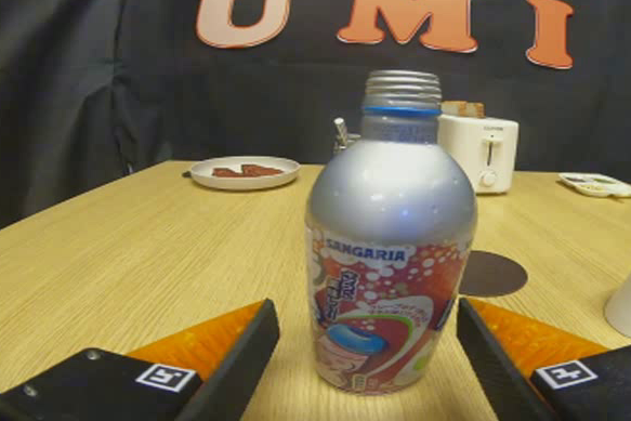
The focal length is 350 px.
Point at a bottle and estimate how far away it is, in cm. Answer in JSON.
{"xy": [393, 204], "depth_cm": 10.9}
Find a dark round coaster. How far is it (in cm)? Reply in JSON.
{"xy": [494, 276], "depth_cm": 25.7}
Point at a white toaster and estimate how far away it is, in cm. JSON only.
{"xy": [474, 139], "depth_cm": 51.6}
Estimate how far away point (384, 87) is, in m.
0.115
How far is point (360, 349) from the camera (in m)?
0.127
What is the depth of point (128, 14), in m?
0.685
